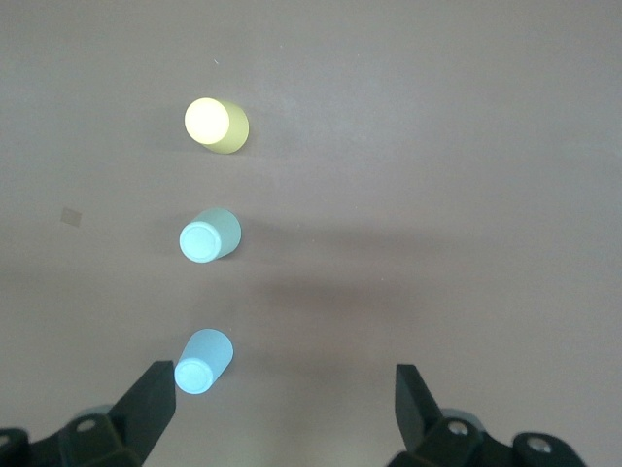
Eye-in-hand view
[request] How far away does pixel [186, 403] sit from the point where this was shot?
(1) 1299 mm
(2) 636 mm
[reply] (2) 636 mm
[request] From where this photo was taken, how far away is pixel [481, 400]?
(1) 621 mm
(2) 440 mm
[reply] (1) 621 mm
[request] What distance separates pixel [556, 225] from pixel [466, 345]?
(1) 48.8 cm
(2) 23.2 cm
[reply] (2) 23.2 cm
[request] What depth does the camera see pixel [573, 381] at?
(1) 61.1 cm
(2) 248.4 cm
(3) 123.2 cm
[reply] (1) 61.1 cm
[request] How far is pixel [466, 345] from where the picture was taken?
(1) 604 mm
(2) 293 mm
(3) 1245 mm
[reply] (1) 604 mm
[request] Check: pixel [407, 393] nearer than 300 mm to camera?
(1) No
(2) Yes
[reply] (2) Yes
